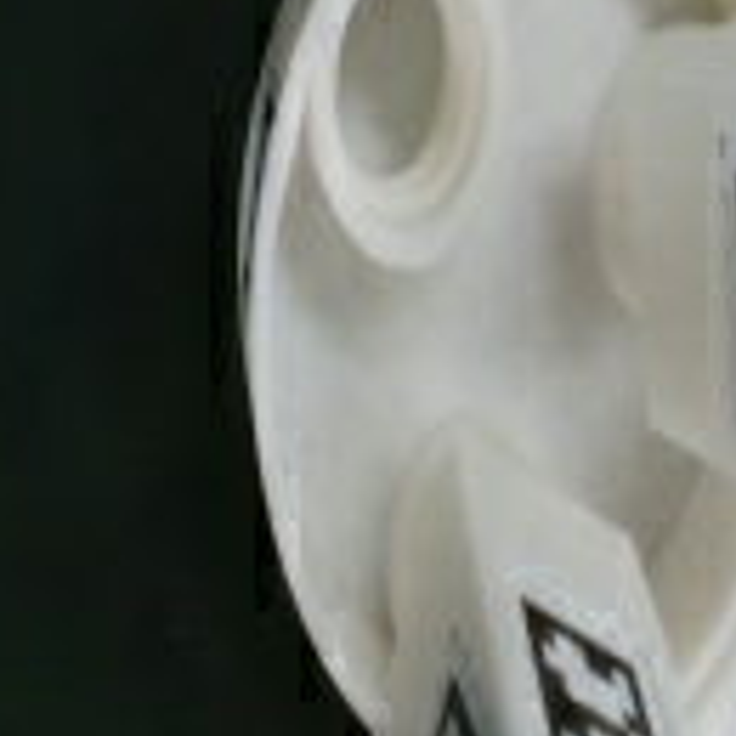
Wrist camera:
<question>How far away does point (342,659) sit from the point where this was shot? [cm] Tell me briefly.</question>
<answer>Point (342,659) is at a depth of 15.8 cm.</answer>
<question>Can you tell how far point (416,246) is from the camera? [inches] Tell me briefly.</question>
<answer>The camera sees point (416,246) at a depth of 6.0 in.</answer>
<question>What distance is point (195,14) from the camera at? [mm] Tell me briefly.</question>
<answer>Measured from the camera, point (195,14) is 163 mm away.</answer>
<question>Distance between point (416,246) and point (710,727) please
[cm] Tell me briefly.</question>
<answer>The real-world distance between point (416,246) and point (710,727) is approximately 7.7 cm.</answer>
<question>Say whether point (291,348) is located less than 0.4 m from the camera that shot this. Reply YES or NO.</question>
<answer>YES.</answer>
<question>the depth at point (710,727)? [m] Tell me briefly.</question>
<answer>From the lens, point (710,727) is about 0.172 m away.</answer>
